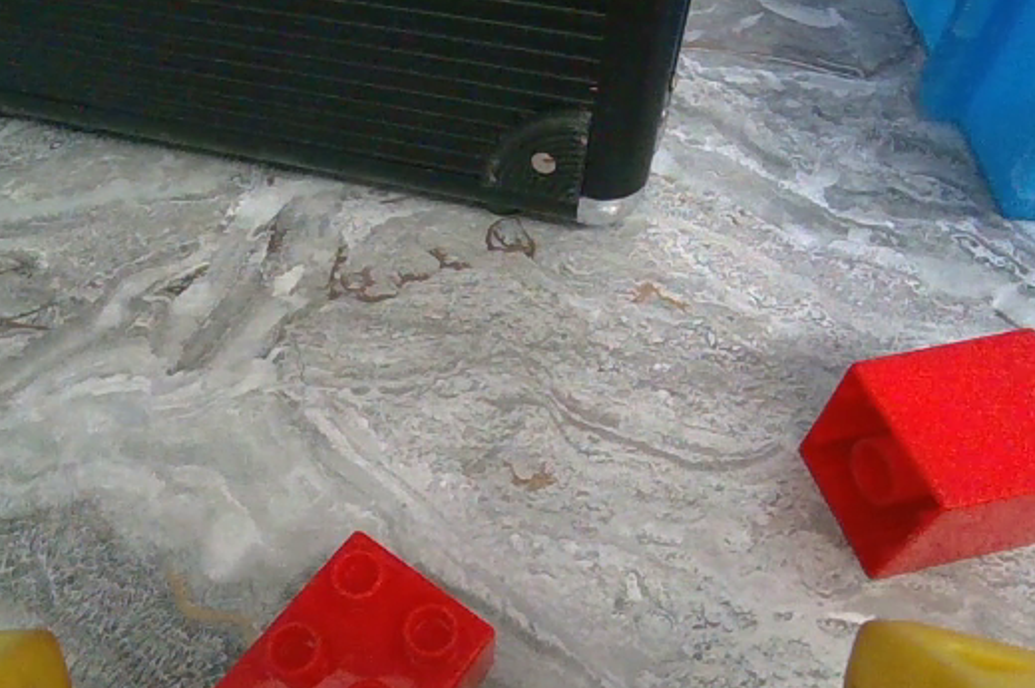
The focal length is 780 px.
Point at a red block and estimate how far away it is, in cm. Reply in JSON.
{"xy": [936, 446], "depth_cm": 13.6}
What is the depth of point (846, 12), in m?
0.275
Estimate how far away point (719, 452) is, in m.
0.172
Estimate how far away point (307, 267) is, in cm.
21.1
